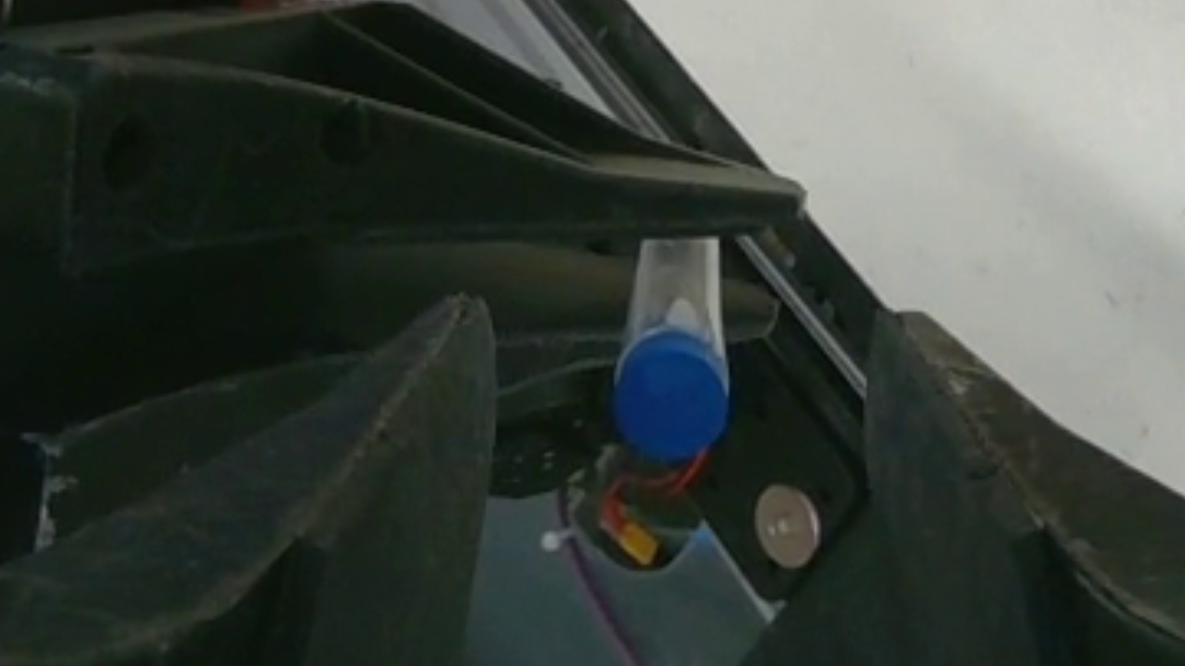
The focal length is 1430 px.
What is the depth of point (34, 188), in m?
0.148
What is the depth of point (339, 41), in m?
0.217
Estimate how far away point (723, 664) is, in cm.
55.2
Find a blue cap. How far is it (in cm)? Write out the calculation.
Location: (671, 369)
Endpoints: (669, 329), (669, 460)
Apparent size = 460 - 329 = 131 px
True size: about 1.5 cm
Depth = focal length * true size / apparent size = 1430 * 1.5 / 131 = 16.4 cm
